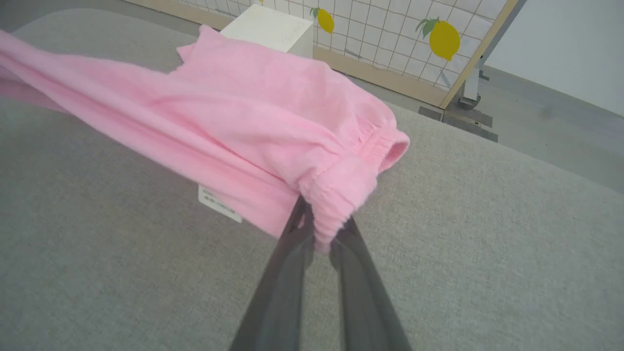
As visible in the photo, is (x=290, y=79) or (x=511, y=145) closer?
(x=290, y=79)

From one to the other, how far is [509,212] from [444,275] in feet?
0.30

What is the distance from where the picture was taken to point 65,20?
35.9cm

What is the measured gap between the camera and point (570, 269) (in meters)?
0.19

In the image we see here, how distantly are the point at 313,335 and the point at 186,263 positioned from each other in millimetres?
105

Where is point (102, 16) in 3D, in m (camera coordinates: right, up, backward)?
(-0.331, 0.250, -0.363)

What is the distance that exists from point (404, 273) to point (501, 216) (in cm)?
10.9

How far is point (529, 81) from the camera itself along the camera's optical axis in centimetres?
72.1

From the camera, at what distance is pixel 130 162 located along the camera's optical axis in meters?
0.22

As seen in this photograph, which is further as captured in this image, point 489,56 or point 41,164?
point 489,56

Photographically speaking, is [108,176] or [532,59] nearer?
[108,176]

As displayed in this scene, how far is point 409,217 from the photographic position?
0.20 meters

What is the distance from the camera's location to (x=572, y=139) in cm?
71.8

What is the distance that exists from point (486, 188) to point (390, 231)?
0.364 feet

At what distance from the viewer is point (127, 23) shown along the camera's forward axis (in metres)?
0.35

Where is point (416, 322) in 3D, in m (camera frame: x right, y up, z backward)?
(0.072, -0.103, -0.164)

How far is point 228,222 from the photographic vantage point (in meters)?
0.19
